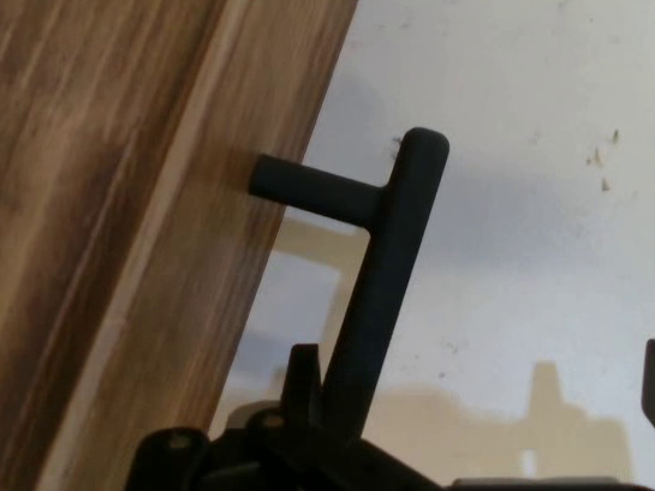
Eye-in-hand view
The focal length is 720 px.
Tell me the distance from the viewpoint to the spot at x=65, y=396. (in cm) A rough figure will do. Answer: 16 cm
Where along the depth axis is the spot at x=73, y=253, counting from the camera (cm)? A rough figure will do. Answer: 15 cm
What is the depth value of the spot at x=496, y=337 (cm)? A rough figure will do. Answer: 27 cm
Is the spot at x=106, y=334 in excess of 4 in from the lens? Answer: Yes
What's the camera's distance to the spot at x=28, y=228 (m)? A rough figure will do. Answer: 0.15 m
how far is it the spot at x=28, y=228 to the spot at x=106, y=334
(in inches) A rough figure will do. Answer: 1 in
